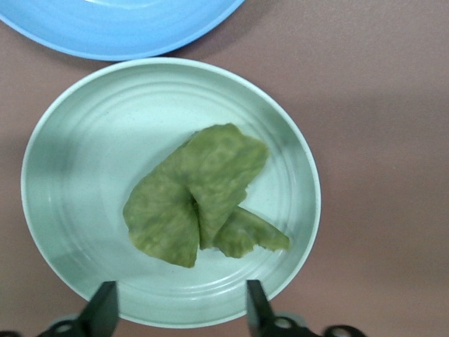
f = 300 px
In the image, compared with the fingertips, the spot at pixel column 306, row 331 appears lower.
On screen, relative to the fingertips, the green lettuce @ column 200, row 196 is higher.
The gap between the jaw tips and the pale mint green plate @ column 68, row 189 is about 115 mm.
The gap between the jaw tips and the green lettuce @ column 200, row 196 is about 55 mm.
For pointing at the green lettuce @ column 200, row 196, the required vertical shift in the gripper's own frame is up.
